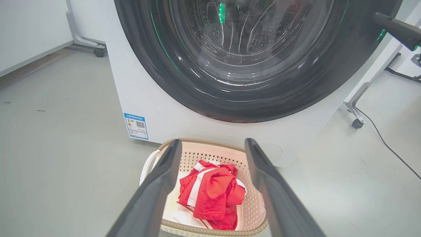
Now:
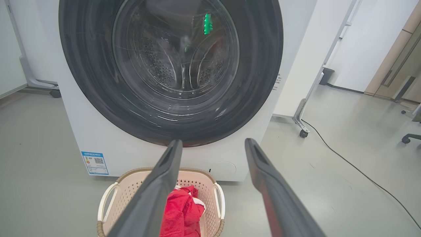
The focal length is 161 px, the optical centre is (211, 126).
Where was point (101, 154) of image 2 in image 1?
[143, 118]
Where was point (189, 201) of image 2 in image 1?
[232, 182]
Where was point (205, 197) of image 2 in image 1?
[245, 178]
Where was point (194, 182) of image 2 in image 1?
[235, 161]
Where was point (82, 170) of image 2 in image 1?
[124, 132]
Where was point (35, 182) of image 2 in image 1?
[80, 139]
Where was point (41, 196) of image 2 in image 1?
[86, 152]
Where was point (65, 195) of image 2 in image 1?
[108, 155]
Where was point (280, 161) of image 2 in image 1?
[325, 151]
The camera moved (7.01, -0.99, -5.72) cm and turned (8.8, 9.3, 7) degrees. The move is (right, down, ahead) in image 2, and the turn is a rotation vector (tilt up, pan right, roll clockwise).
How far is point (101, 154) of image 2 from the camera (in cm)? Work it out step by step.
Same point in image 1: (143, 118)
Lens distortion: small
Corrected for the turn = (143, 118) rotated by (-8.8, -9.3, -7) degrees = (110, 154)
Parallax in x = 110 - 101 = 9 px, too small to triangulate
Depth by eye ~ 52.6 cm
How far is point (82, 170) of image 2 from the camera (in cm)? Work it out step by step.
Same point in image 1: (124, 132)
Lens distortion: small
Corrected for the turn = (124, 132) rotated by (-8.8, -9.3, -7) degrees = (87, 173)
Parallax in x = 87 - 82 = 5 px, too small to triangulate
Depth by eye ~ 53.5 cm
